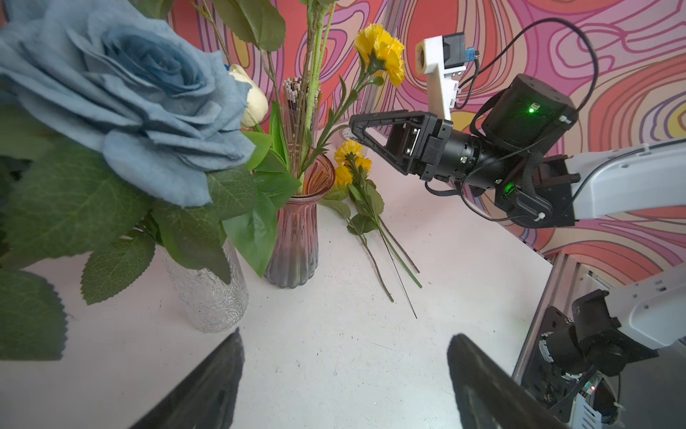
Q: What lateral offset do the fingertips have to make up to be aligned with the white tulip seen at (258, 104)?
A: 6.8 cm to the left, approximately.
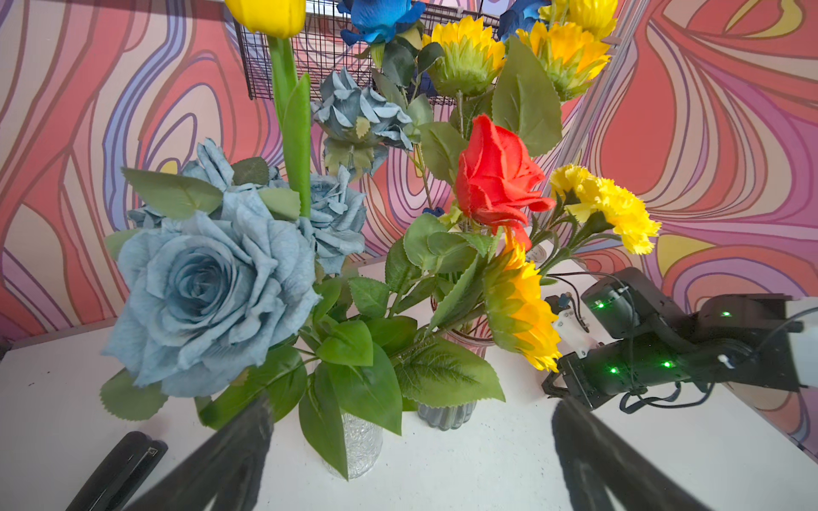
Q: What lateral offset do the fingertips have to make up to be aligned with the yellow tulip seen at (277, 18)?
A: 6.3 cm to the left, approximately.
